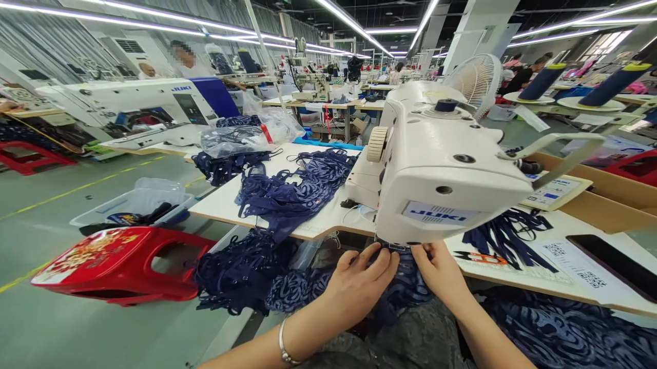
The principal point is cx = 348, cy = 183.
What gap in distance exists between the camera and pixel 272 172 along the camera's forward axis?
0.66m

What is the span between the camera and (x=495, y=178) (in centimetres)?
9.5

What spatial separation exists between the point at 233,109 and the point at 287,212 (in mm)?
1195

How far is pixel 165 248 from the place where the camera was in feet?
4.66

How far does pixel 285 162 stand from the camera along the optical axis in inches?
28.22

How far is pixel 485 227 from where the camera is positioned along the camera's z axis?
444 mm

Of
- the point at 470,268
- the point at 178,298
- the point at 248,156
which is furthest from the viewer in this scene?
the point at 178,298

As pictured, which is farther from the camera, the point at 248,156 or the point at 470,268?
the point at 248,156

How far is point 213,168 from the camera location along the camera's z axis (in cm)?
72.7

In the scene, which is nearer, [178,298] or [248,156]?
[248,156]

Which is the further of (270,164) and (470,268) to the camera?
(270,164)

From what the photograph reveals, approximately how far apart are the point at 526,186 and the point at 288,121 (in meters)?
1.13

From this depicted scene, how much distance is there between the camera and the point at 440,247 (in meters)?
0.26

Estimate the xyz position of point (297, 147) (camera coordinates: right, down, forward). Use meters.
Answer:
(-0.251, -0.235, 0.801)

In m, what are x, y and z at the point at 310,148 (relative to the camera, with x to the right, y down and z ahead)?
(-0.183, -0.227, 0.796)

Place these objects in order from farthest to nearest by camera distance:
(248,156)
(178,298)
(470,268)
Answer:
(178,298) → (248,156) → (470,268)

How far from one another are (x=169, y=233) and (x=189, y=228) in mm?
419

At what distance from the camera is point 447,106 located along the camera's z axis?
174mm

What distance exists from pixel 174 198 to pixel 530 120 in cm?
214.6

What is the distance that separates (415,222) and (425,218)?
0.01m

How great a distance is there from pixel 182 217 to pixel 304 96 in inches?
78.44

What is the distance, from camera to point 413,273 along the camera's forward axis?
0.26 m

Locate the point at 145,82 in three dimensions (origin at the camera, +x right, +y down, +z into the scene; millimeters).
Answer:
(-888, -584, 711)
